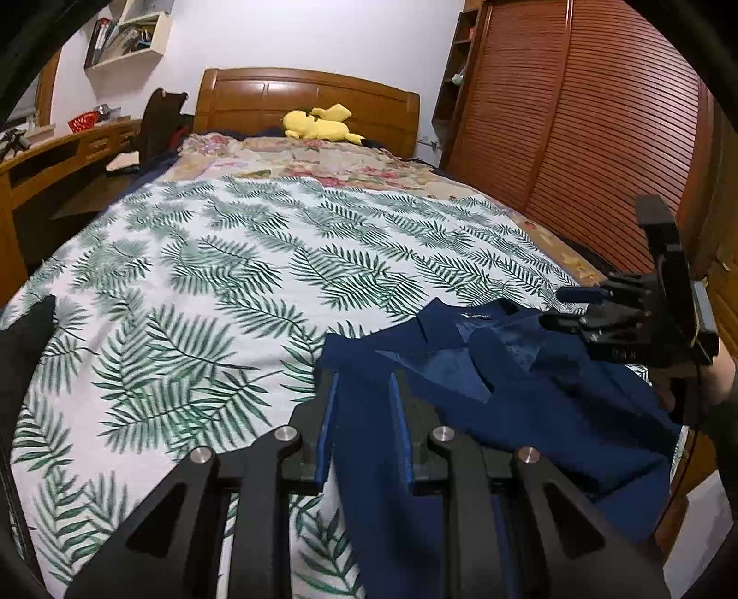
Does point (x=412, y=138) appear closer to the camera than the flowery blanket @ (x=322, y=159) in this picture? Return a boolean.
False
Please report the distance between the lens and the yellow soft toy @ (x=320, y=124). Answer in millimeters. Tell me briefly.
Depth: 1353 mm.
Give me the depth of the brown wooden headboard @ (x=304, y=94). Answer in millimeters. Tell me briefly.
1339 mm.
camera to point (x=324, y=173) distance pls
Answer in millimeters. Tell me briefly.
Depth: 999 mm.
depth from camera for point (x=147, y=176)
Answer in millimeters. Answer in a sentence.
It's about 698 mm away.
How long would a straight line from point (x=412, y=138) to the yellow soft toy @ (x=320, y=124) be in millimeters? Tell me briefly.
Just about 706 mm.
